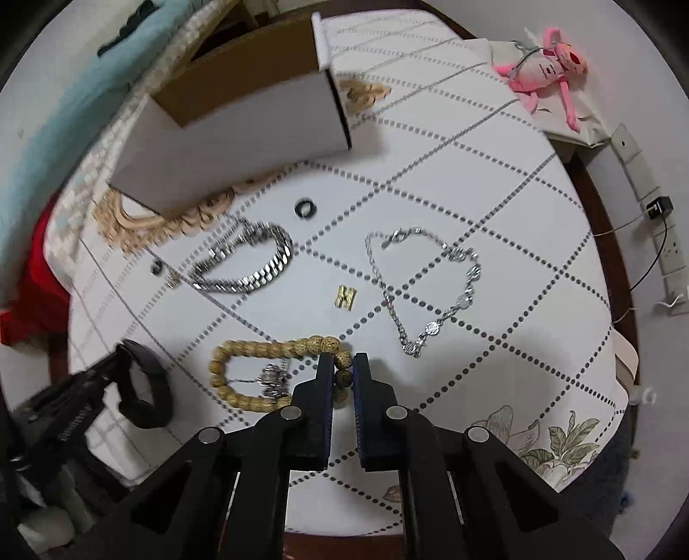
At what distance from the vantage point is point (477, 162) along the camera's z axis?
14.7 cm

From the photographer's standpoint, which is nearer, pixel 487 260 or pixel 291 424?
pixel 291 424

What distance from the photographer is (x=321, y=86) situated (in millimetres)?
113

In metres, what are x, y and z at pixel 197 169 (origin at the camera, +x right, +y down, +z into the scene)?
(-0.106, -0.090, 0.158)

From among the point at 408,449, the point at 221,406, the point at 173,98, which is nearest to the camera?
the point at 408,449

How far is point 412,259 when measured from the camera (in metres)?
0.144

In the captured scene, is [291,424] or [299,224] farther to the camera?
[299,224]

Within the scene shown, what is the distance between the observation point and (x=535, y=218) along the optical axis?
13.2 cm

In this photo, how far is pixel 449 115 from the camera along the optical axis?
15.8 cm

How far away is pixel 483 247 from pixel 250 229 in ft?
0.489

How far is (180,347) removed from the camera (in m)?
0.165

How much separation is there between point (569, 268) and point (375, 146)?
0.505 ft

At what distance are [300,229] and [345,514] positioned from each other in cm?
18.3

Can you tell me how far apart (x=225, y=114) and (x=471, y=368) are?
199mm

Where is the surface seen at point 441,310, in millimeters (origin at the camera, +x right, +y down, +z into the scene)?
(53, 10, 136)

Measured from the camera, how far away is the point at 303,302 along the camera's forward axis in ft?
0.499

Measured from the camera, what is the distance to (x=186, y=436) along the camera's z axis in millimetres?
152

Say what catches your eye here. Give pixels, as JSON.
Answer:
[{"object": "pink toy", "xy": [547, 64]}, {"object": "chunky silver chain", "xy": [254, 262]}, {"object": "thin silver chain", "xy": [431, 284]}, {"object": "wooden bead bracelet", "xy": [257, 347]}, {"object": "band", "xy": [165, 384]}]
